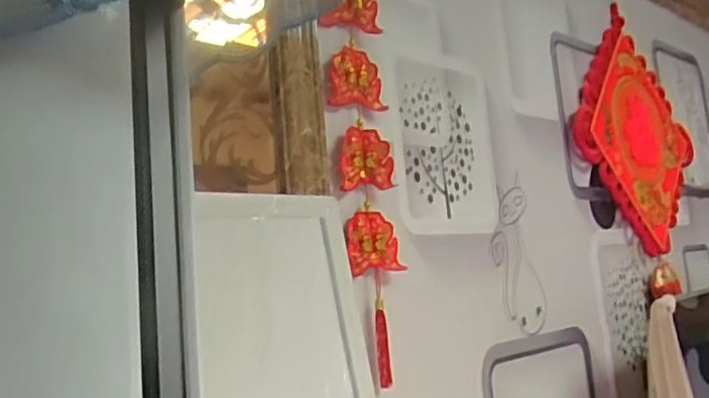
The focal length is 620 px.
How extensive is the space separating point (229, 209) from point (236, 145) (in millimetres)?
143

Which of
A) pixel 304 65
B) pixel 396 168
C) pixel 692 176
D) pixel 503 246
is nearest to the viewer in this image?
pixel 304 65

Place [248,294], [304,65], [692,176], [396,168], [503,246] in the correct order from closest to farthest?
[248,294] → [304,65] → [396,168] → [503,246] → [692,176]

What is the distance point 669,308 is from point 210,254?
3.204ft

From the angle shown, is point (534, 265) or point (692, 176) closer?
point (534, 265)

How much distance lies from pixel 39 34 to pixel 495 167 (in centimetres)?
115.6

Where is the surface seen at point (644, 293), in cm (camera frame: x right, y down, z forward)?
(75.7, 24.7, 168.1)

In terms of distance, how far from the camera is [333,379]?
92.3cm

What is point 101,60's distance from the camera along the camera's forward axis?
0.925 ft

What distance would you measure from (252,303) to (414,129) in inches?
19.54

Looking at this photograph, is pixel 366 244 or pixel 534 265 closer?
pixel 366 244

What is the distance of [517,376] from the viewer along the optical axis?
1.311 m

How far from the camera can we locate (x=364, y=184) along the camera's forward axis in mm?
1048

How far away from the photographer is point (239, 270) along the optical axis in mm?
842

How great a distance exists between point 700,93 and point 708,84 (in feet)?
0.290

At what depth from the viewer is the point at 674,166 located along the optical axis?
1858mm

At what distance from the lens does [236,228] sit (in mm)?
844

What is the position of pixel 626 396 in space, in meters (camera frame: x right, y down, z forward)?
(0.664, 0.483, 1.578)

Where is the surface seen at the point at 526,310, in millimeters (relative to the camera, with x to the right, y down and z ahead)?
(365, 237, 1352)

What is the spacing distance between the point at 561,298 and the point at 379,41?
762 millimetres

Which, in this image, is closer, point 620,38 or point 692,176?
point 620,38

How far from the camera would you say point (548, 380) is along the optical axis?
4.534ft

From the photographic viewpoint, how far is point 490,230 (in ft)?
4.239
